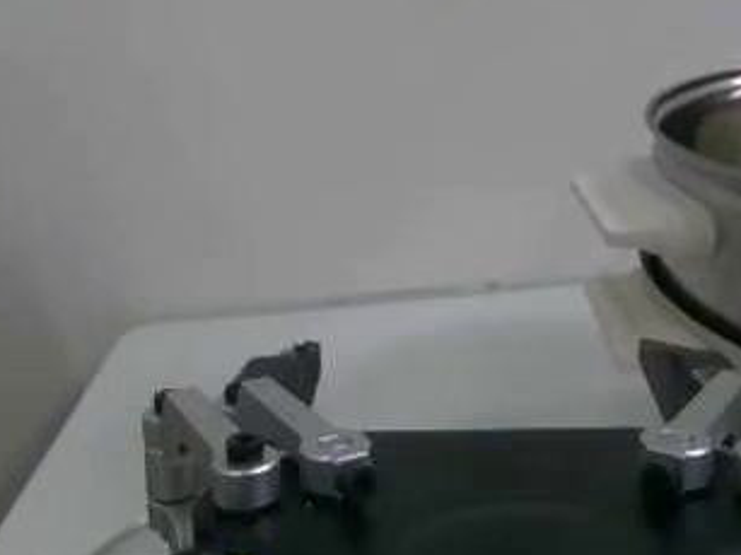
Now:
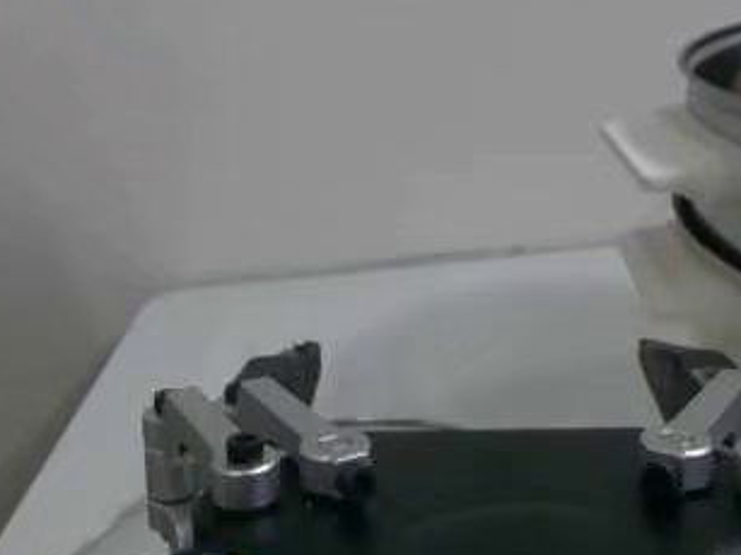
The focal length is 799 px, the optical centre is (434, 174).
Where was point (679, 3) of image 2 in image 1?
[652, 45]
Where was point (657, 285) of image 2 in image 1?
[624, 337]
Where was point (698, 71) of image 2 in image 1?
[664, 126]
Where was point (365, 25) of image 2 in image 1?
[344, 62]
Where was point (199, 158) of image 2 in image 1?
[176, 191]
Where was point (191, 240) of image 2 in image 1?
[168, 272]
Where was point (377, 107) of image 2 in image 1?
[355, 143]
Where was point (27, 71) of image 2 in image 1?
[5, 104]
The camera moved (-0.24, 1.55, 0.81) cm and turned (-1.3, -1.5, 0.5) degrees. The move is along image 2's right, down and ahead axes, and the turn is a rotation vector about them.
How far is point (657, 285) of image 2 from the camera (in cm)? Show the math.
Same point in image 1: (624, 337)
Lens distortion: small
Corrected for the turn = (624, 337) rotated by (1.3, 1.5, -0.5) degrees = (647, 317)
Disparity in y = 317 - 285 = 32 px
Pixels from centre = 317 - 174 = 143 px
Depth = (focal length * move down - pixels from centre * move ahead) / disparity = (799 * 1.55 - 143 * 0.81) / 32 = (1238.45 - 115.83) / 32 = 1122.62 / 32 = 35.1 cm
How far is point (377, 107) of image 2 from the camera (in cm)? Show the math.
Same point in image 1: (355, 143)
Lens distortion: small
Corrected for the turn = (355, 143) rotated by (1.3, 1.5, -0.5) degrees = (376, 126)
Disparity in y = 126 - 107 = 19 px
Pixels from centre = 126 - 174 = -48 px
Depth = (focal length * move down - pixels from centre * move ahead) / disparity = (799 * 1.55 - (-48) * 0.81) / 19 = (1238.45 - (-38.88)) / 19 = 1277.33 / 19 = 67.2 cm
